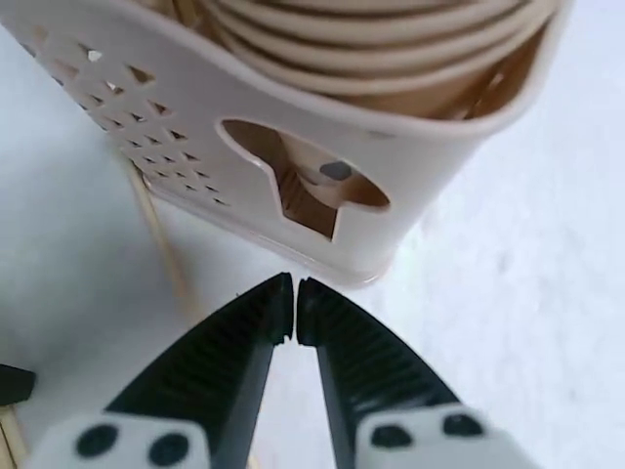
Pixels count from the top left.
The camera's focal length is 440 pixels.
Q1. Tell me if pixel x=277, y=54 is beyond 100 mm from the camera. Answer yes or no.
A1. no

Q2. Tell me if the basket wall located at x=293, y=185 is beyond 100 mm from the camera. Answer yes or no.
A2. yes

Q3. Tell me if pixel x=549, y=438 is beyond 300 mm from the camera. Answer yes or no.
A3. no

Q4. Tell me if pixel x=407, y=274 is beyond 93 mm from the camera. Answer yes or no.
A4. yes

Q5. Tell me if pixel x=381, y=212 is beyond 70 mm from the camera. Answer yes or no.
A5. yes

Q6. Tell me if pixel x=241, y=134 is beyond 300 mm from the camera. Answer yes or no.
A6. no

